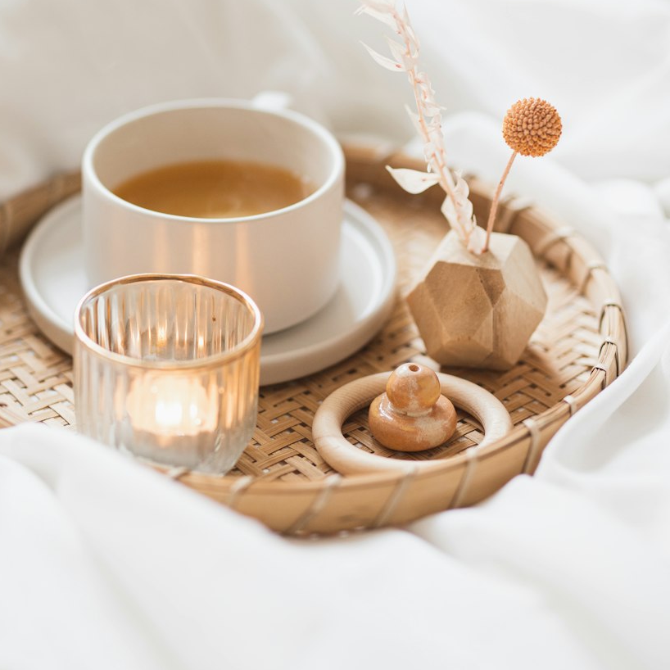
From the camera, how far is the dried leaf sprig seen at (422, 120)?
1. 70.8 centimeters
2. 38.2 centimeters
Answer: 1. 70.8 centimeters
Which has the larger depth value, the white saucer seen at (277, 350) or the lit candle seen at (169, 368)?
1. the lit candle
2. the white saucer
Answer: 2. the white saucer
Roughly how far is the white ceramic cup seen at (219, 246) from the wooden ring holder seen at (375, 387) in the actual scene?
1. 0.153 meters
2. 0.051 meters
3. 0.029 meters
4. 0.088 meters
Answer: 4. 0.088 meters
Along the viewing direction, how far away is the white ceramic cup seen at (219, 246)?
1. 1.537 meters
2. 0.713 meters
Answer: 2. 0.713 meters
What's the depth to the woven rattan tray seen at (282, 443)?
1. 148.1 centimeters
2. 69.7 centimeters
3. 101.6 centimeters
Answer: 2. 69.7 centimeters
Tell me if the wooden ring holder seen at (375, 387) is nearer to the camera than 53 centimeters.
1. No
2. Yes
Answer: 1. No
